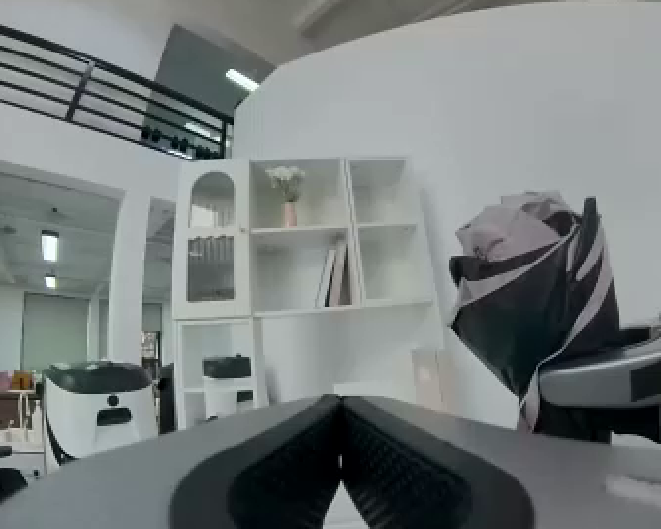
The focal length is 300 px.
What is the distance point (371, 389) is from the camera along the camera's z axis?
126.6 centimetres

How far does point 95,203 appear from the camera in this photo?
2512 mm

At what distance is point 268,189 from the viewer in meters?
1.28

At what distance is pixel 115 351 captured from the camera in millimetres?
1832

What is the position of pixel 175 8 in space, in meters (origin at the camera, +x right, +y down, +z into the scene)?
(-1.871, -3.046, 2.649)

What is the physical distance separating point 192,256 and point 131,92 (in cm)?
244.0

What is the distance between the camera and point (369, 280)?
1398mm

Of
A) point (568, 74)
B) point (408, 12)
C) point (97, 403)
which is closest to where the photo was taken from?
point (568, 74)

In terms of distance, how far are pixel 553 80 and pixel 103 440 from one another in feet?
8.46

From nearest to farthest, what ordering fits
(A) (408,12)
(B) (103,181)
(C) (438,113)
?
(C) (438,113) < (B) (103,181) < (A) (408,12)

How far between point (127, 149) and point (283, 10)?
3.98 metres

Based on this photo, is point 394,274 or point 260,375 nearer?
point 260,375

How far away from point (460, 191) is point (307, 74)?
1794 millimetres

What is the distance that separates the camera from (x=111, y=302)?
1.91 meters

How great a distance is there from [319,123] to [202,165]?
3.603 ft

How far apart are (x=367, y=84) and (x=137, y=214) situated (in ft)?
6.47

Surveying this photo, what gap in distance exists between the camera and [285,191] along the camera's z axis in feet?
3.99

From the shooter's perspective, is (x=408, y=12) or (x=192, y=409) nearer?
(x=192, y=409)

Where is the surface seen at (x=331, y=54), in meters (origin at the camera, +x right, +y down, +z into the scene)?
(0.007, -1.685, 2.089)

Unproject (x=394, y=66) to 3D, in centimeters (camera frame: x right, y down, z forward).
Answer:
(39.9, -122.8, 161.9)

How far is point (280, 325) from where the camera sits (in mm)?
1958

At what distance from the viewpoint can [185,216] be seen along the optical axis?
1.11 meters

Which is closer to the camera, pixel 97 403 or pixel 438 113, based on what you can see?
pixel 97 403
